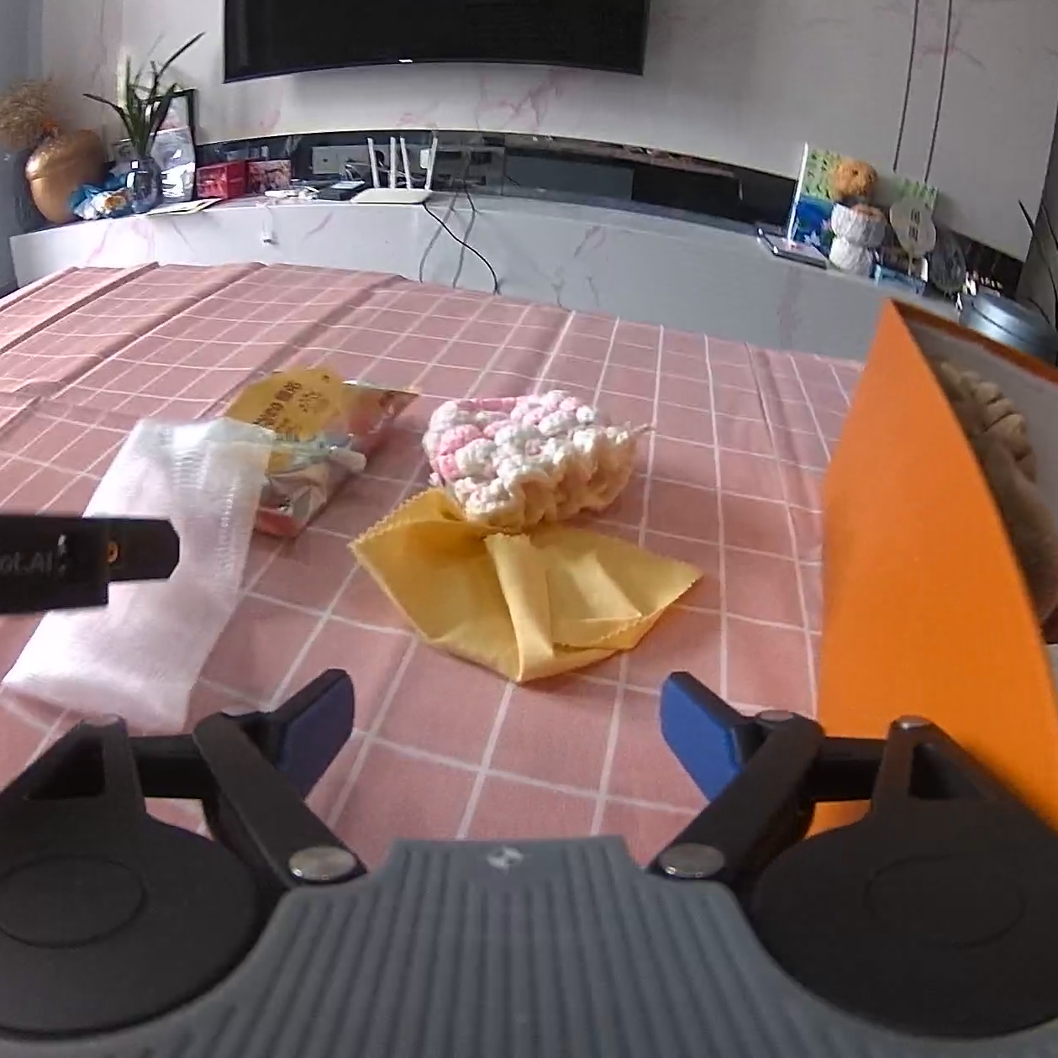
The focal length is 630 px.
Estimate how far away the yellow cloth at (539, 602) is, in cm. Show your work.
Physical size ≈ 11.2 cm
Edge pixels: (354, 552), (647, 631)
Size in the image = sqrt((647 - 354)^2 + (631 - 552)^2) = 303 px
Distance = focal length * physical size / size in the image = 630 * 11.2 / 303 = 23.3 cm
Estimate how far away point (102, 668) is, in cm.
18.7
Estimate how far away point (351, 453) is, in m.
0.286
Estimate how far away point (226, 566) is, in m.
0.230
